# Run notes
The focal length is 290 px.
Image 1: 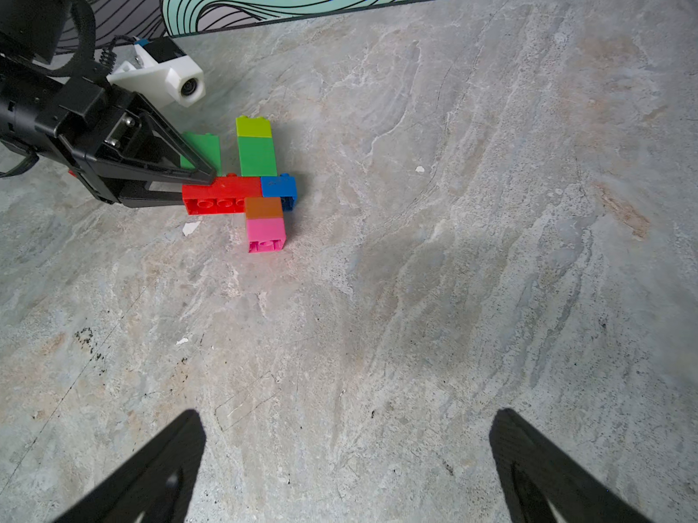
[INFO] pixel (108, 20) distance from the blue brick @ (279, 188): 498 millimetres.
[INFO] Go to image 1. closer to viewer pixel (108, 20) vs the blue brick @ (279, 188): The blue brick @ (279, 188).
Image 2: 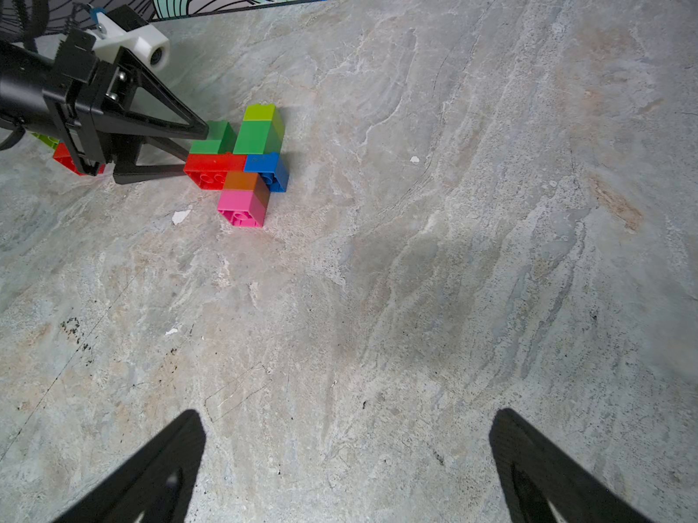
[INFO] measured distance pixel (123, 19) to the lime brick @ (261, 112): 147 millimetres.
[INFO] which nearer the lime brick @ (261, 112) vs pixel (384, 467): Pixel (384, 467).
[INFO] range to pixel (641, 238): 247 millimetres.
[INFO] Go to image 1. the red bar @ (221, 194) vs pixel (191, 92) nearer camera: The red bar @ (221, 194).
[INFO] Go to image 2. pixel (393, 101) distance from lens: 328 millimetres.
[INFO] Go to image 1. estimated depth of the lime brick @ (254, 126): 274 millimetres.
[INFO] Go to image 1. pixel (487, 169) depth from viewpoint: 292 millimetres.
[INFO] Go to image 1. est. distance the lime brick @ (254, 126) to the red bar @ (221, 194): 73 millimetres.
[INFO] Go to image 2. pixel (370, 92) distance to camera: 336 millimetres.
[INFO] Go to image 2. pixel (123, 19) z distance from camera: 272 millimetres.
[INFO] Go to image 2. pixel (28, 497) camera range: 229 millimetres.
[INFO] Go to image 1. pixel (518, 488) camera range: 85 millimetres.
